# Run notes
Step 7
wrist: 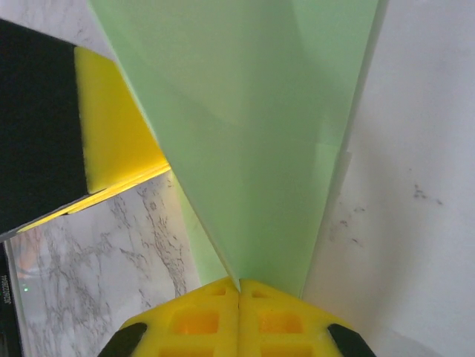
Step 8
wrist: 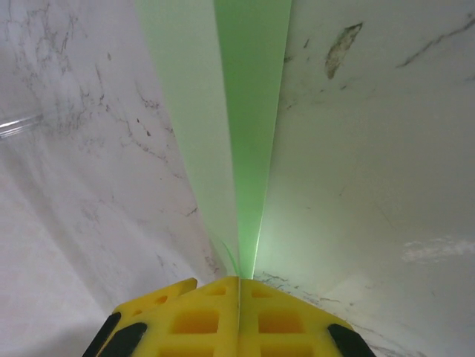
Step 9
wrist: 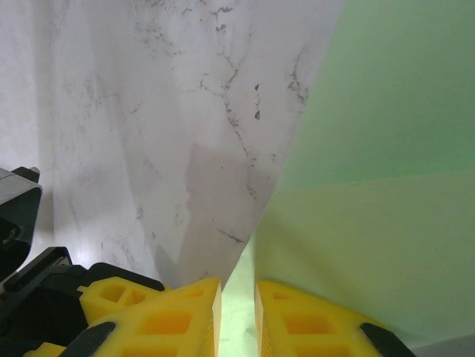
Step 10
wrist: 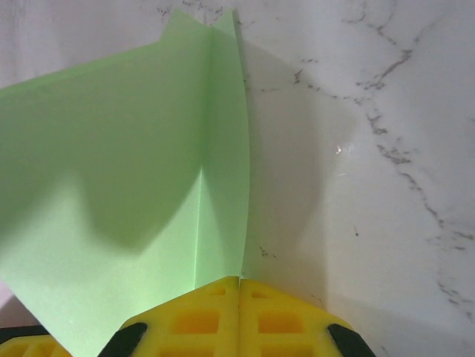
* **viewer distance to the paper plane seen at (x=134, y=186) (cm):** 9.6
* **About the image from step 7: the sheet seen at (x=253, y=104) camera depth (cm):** 9.5
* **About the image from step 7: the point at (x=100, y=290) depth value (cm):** 17.8
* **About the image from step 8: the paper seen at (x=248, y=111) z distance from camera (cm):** 10.0
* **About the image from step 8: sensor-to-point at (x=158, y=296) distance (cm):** 14.2
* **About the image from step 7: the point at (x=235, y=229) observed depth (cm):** 10.0
